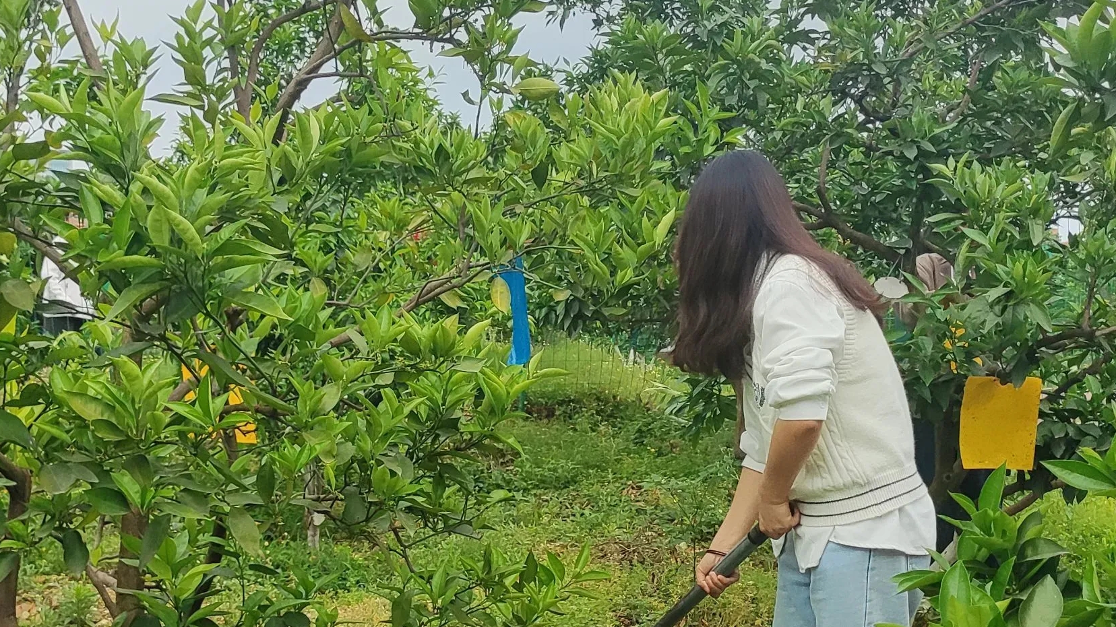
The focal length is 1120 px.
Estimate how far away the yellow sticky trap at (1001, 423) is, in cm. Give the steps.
Edges: (991, 377), (991, 470)
Real size ≈ 25.2 cm
Apparent size = 470 - 377 = 93 px
Distance = focal length * real size / apparent size = 1120 * 25.2 / 93 = 303.5 cm
